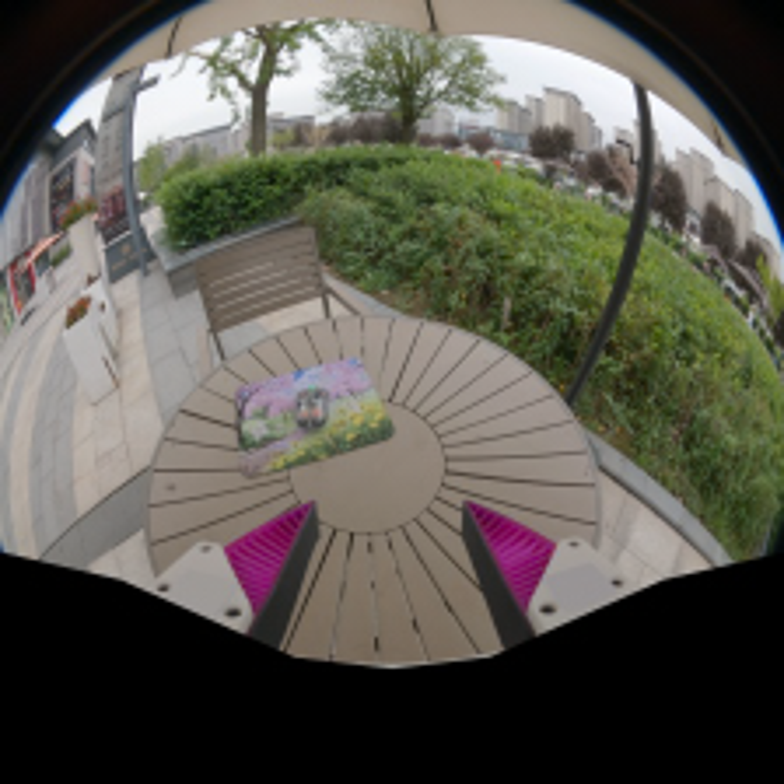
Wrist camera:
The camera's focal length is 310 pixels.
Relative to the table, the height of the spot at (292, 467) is 0.000 m.
